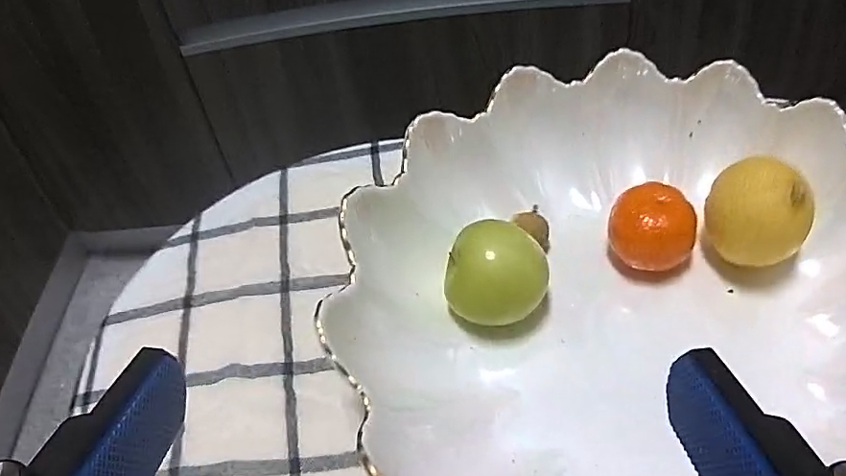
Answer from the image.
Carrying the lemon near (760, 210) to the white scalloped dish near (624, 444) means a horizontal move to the left in the frame.
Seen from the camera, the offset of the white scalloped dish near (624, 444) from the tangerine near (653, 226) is 23 mm left, 91 mm down and 41 mm back.
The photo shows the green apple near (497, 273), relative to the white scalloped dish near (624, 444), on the left.
